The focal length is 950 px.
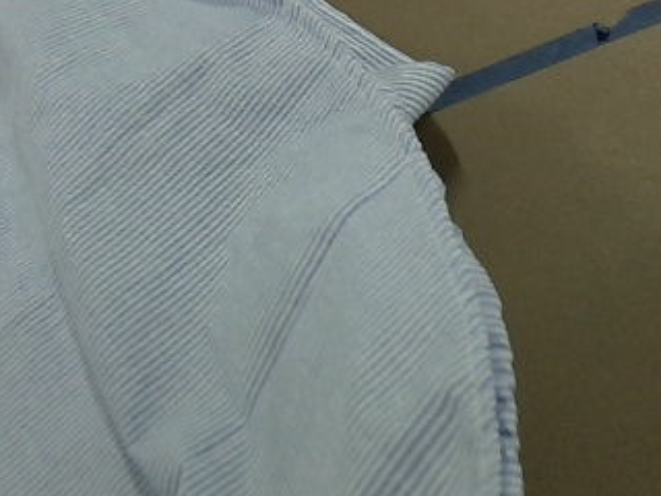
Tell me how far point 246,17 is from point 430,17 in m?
0.067

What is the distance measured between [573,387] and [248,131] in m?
0.131

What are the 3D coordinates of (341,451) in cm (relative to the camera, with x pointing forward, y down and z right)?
(21.2, 4.5, 0.3)

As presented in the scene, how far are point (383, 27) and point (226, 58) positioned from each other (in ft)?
0.208

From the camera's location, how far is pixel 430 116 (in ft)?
1.081

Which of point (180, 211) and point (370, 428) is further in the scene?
point (180, 211)

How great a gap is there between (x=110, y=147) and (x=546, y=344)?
0.513 feet

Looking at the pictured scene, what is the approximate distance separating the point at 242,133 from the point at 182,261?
47 millimetres

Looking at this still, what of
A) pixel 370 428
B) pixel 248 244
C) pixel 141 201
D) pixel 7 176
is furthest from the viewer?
pixel 7 176

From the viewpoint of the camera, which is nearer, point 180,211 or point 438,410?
point 438,410

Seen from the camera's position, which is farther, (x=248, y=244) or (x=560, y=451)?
(x=248, y=244)

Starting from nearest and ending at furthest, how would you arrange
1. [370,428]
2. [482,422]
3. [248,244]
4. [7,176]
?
[482,422] → [370,428] → [248,244] → [7,176]

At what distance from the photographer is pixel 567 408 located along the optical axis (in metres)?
0.268

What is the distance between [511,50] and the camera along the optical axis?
32.9 centimetres

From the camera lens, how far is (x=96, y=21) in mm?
362

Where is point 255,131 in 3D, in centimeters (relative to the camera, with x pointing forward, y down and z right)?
(31.4, -3.8, -2.5)

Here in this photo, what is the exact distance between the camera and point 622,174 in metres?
0.293

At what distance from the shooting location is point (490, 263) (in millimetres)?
296

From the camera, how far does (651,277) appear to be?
0.275 metres

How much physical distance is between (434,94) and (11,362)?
0.170m

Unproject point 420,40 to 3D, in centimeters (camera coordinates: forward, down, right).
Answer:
(34.7, -7.6, 3.3)

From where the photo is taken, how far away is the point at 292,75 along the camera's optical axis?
323mm

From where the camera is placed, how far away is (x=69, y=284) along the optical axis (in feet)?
1.063
